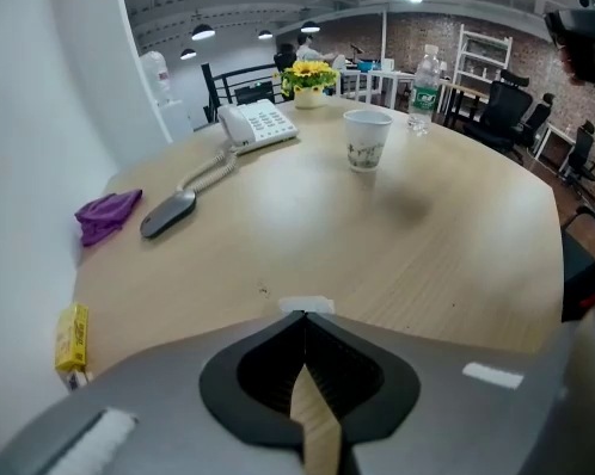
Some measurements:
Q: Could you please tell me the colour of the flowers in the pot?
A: They are yellow.
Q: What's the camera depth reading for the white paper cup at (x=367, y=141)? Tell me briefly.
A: The camera is 24.4 centimetres from the white paper cup at (x=367, y=141).
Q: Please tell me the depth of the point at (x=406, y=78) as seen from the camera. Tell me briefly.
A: That's 212.1 centimetres.
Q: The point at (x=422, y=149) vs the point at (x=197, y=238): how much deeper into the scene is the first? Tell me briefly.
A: The point at (x=422, y=149) sits 9.9 centimetres further back.
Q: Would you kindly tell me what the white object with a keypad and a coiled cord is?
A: It is a desk telephone with its handset lying off the hook.
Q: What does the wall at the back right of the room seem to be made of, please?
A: It seems to be made of brick.
